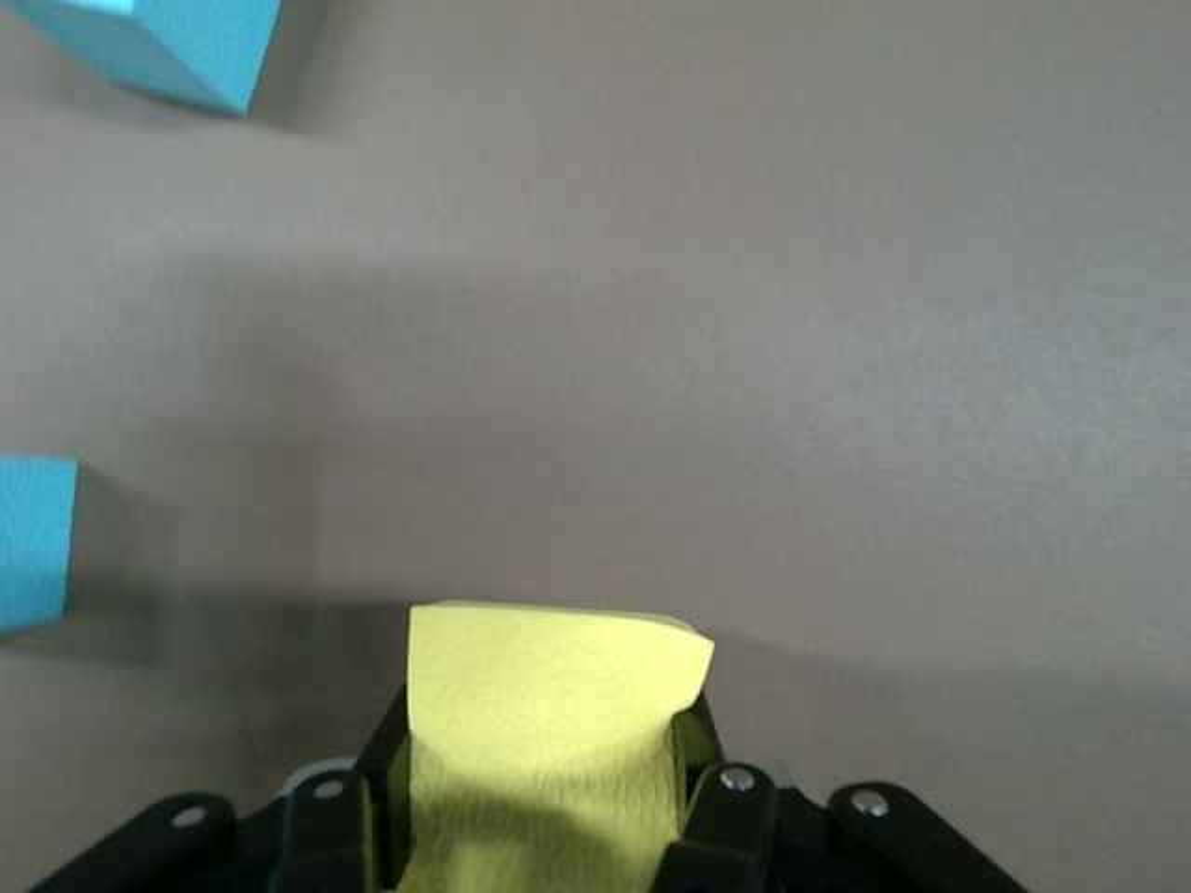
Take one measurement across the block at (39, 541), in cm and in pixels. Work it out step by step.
True span ≈ 5.8 cm
Endpoints: (39, 458), (39, 622)
Apparent span = 622 − 458 = 164 px
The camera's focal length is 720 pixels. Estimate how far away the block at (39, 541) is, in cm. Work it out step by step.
Depth = focal length × true span ÷ apparent span = 720 × 5.8 ÷ 164 = 25.5 cm
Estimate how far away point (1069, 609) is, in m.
0.236
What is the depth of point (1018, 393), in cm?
24.1
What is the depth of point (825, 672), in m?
0.243
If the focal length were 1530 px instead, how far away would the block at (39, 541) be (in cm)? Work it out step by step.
Depth = focal length × true span ÷ apparent span = 1530 × 5.8 ÷ 164 = 54.1 cm
